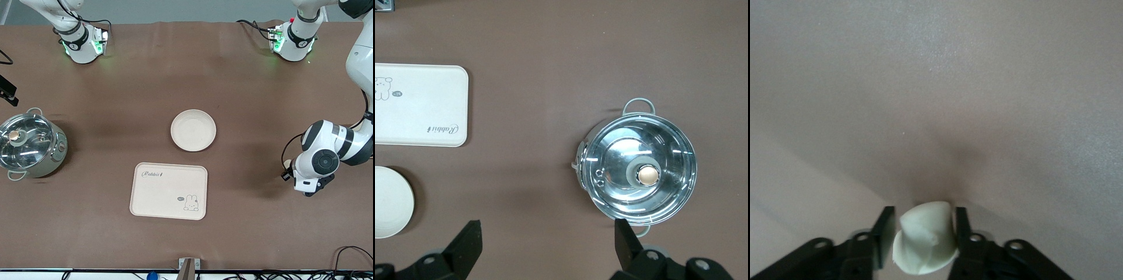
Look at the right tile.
Checking: how far is the bun @ <924, 245> from my camera right now? No need to be exact. Reply in plain English.
About 0.13 m.
Estimate how far from the lens the spot at pixel <890, 91> is. No need to be exact. Reply in plain English.
0.16 m from the camera.
The spot at pixel <805, 97> and the spot at pixel <1019, 63>: which of them is farther from the lens? Reply in plain English.
Farther: the spot at pixel <805, 97>
What's the range from the camera to the spot at pixel <897, 121>? No need to be exact. Reply in plain English.
It's about 0.16 m away.
How far back from the lens is the spot at pixel <895, 74>? No need to be exact. Reply in plain English.
The camera is 0.15 m from the spot at pixel <895, 74>.
Give me the range from the camera to the spot at pixel <825, 10>. No need to be exact. Reply in plain English.
Estimated at 0.15 m.
